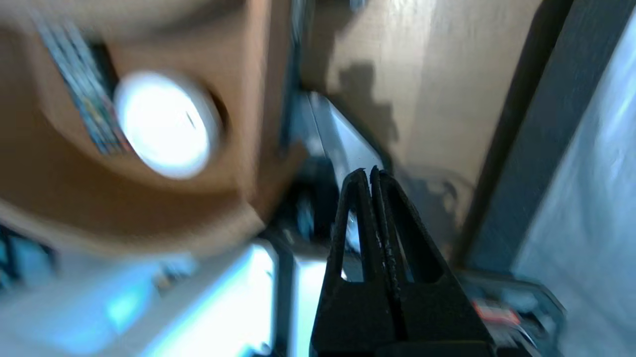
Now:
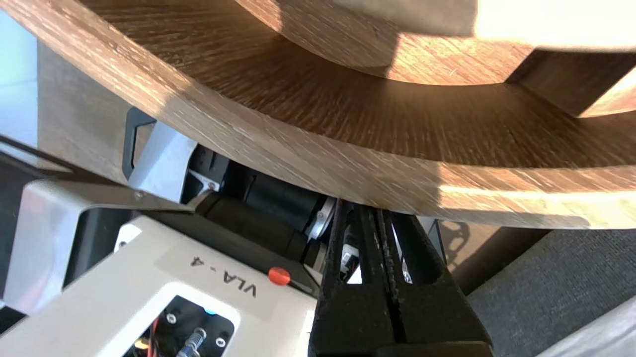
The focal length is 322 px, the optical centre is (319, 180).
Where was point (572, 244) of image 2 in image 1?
[520, 148]
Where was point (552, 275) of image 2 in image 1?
[515, 181]
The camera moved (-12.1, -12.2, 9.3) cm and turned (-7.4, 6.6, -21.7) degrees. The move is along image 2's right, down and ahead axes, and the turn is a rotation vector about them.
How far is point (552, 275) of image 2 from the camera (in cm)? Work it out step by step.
In image 1: (515, 181)
Lens distortion: small
Corrected for the turn = (515, 181) rotated by (7.4, -6.6, 21.7) degrees = (461, 203)
Disparity in x = 461 - 552 = -91 px
Pixels from centre = 461 - 319 = 142 px
Depth = (focal length * move right - pixels from centre * move ahead) / disparity = (322 * (-12.1) - 142 * 9.3) / (-91) = (-3896.2 - 1320.6) / (-91) = -5216.8 / (-91) = 57.3 cm
